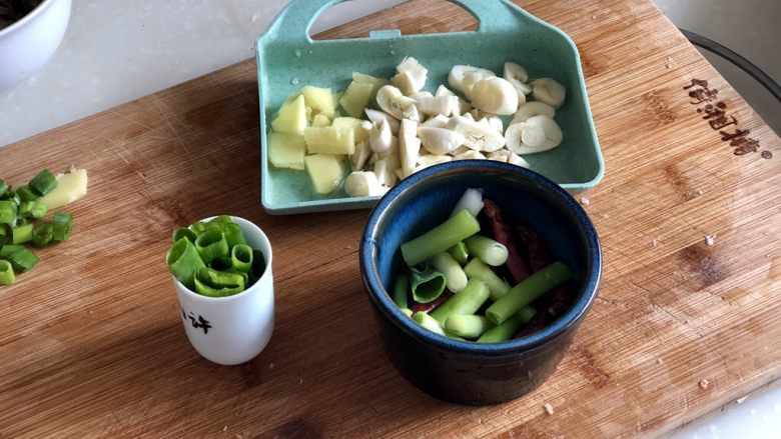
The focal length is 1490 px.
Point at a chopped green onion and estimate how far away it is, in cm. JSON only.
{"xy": [528, 291], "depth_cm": 60.4}
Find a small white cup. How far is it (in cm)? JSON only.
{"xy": [232, 313], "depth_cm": 58.8}
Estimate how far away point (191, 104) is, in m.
0.716
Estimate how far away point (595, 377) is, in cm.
61.2
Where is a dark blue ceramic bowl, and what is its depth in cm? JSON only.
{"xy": [477, 358], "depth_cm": 56.2}
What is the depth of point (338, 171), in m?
0.676
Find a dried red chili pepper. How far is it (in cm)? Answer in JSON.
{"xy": [508, 242], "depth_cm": 62.2}
